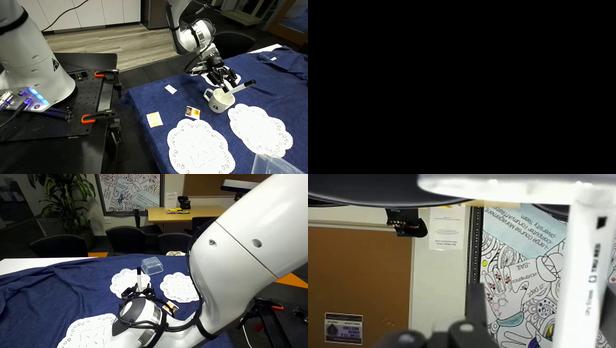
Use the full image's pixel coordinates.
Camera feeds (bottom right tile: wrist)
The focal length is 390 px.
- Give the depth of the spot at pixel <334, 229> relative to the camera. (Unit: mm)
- Its depth is about 2911 mm.
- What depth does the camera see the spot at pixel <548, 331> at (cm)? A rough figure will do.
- That's 270 cm.
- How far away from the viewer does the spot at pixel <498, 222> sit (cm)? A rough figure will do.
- Maybe 270 cm.
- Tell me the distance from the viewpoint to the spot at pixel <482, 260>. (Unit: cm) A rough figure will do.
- 274 cm from the camera.
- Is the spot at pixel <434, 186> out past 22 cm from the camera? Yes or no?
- No.
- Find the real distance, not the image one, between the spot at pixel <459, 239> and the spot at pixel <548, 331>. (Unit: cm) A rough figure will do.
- The distance is about 89 cm.
